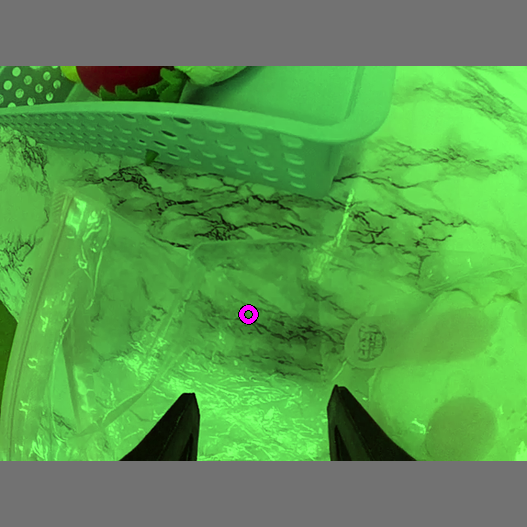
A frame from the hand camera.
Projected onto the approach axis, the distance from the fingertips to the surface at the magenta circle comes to 6.6 cm.
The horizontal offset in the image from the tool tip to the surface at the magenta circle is 0.7 cm to the left.
